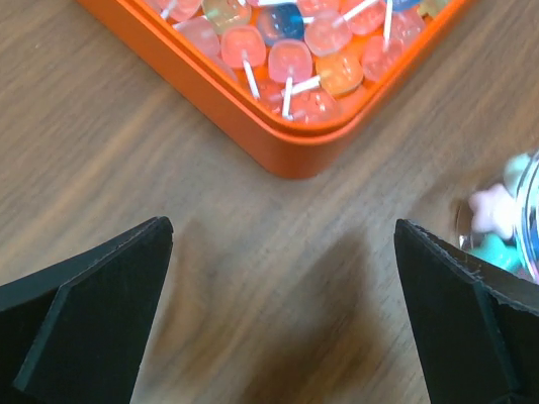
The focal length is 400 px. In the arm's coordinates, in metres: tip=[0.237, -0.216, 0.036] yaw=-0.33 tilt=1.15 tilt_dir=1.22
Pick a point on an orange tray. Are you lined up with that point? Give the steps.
Orange tray: pixel (294, 150)
Spot straight below the gripper: (282, 238)
Error right in the image ≈ 0.003 m
Error up in the image ≈ 0.025 m
Image right, in the arm's axes = (cos(yaw), sin(yaw)) = (cos(-0.33), sin(-0.33)) = (0.946, -0.324)
Image up, in the arm's axes = (-sin(yaw), cos(yaw)) = (0.324, 0.946)
Move = error right × image right + error up × image up = 0.003 × (0.946, -0.324) + 0.025 × (0.324, 0.946) = (0.011, 0.023) m
Goal = tip + move = (0.237, -0.216) + (0.011, 0.023) = (0.248, -0.193) m
Length of the move = √(0.011² + 0.023²) = 0.025 m
Lined up (within 0.02 m)? 0.025 ≥ 0.02, so no
